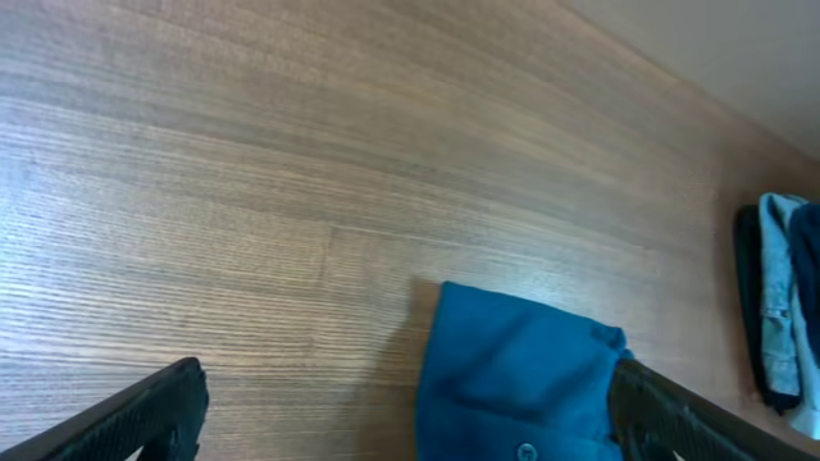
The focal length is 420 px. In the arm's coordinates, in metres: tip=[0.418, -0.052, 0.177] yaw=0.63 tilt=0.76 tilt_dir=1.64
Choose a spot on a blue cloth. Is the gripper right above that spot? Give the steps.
Blue cloth: at (522, 359)
Spot straight below the gripper: (271, 328)
Offset right in the image ≈ 0.186 m
Offset up in the image ≈ -0.025 m
Image right, in the arm's axes = (cos(yaw), sin(yaw)) = (cos(0.63), sin(0.63)) = (0.808, 0.589)
Image up, in the arm's axes = (-sin(yaw), cos(yaw)) = (-0.589, 0.808)
Move = offset right * image right + offset up * image up = 0.186 * (0.808, 0.589) + (-0.025) * (-0.589, 0.808) = (0.165, 0.089) m
Target = tip + move = (0.418, -0.052) + (0.165, 0.089) = (0.583, 0.037) m
Length of the move = sqrt(0.165^2 + 0.089^2) = 0.187 m
Lined up (within 0.02 m)? 0.187 >= 0.02, so no
